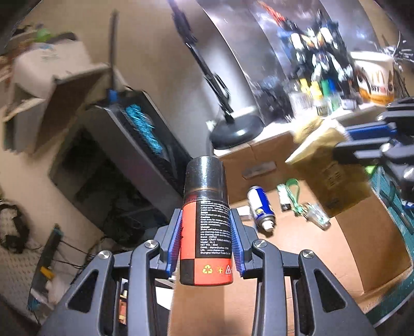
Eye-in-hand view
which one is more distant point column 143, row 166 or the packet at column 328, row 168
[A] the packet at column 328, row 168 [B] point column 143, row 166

[B]

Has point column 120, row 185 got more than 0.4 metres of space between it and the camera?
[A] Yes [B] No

[A]

